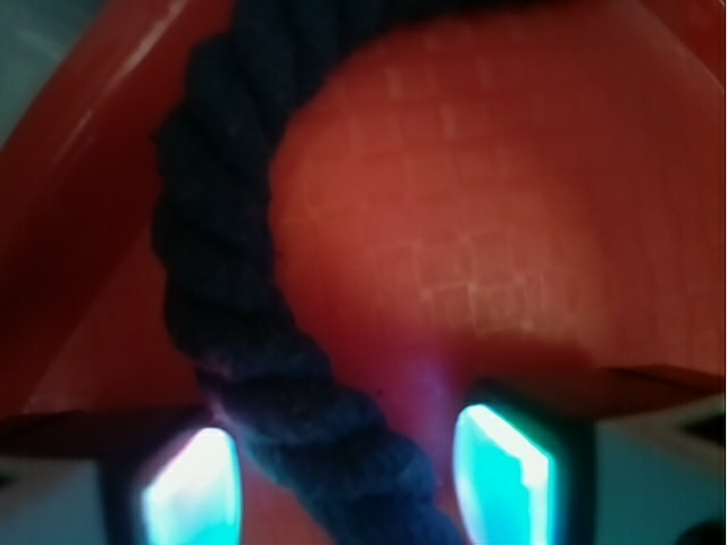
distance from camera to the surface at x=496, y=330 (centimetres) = 6.9
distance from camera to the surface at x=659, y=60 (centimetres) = 6.8
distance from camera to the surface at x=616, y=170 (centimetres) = 6.9
